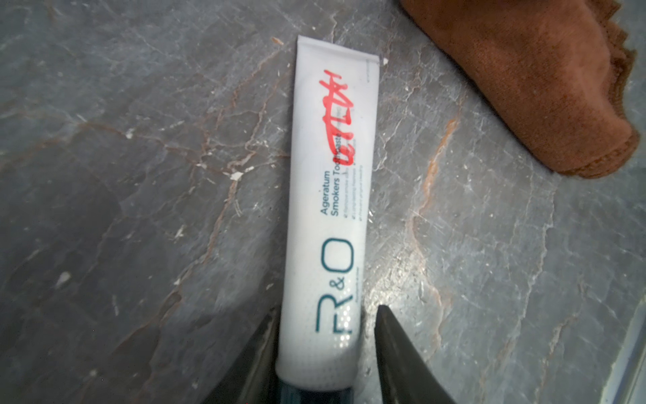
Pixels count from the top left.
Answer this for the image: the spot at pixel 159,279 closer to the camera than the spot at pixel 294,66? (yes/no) yes
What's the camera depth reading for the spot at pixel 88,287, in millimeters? It's roughly 87 mm from the lens.
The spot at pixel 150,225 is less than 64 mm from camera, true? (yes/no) no
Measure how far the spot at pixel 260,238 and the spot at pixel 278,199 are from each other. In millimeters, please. Around 19 mm.
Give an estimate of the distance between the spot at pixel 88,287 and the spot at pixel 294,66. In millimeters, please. I get 131 mm.
